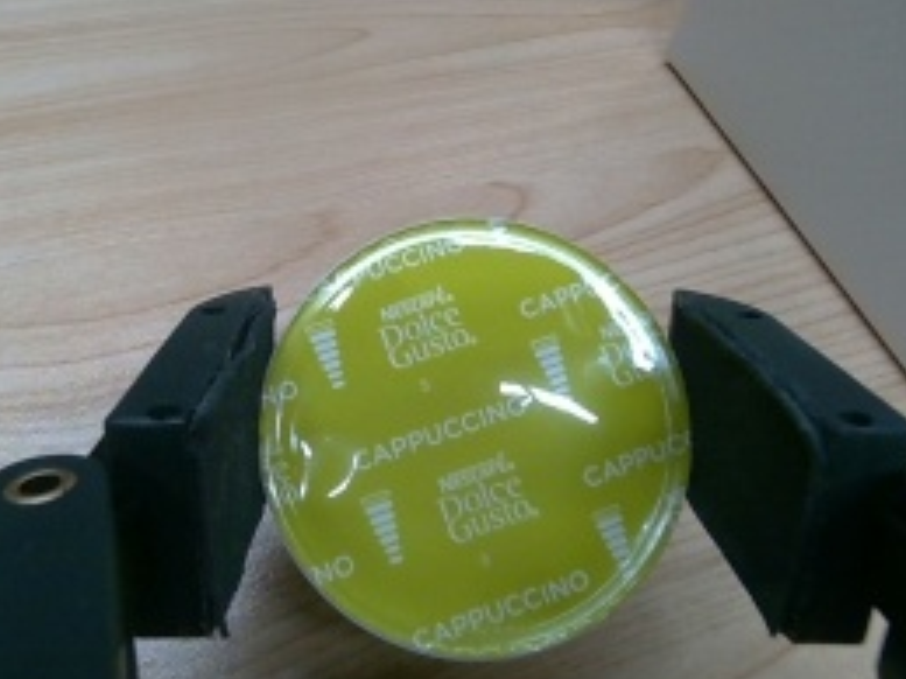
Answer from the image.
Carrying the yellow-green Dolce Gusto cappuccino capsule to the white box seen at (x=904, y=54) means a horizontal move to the right in the frame.
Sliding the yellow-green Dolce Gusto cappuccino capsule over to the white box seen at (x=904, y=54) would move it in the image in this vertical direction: up.
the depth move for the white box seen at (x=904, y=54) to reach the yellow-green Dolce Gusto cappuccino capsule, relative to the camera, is closer
